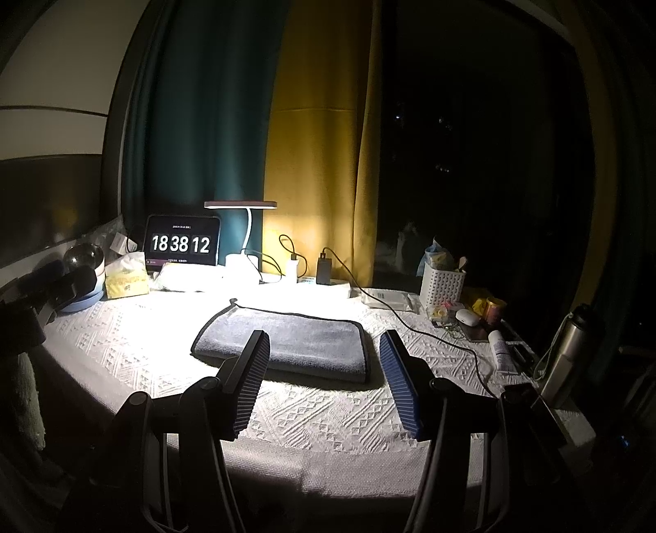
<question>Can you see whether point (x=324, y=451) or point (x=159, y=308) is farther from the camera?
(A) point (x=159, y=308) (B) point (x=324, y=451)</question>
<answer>(A) point (x=159, y=308)</answer>
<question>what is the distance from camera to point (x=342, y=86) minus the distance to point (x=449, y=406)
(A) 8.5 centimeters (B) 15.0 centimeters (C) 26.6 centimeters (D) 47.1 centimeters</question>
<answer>(D) 47.1 centimeters</answer>
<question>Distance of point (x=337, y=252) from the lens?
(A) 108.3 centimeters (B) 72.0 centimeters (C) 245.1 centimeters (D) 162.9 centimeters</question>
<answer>(B) 72.0 centimeters</answer>
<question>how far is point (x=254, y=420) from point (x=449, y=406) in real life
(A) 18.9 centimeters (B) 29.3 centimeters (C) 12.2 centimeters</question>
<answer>(B) 29.3 centimeters</answer>
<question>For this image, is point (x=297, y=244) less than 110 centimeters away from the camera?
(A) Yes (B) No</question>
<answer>(A) Yes</answer>
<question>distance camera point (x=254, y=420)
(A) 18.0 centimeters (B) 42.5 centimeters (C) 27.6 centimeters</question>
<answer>(C) 27.6 centimeters</answer>
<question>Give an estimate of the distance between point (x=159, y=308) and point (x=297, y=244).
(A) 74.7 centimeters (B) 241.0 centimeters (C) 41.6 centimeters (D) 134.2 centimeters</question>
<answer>(C) 41.6 centimeters</answer>
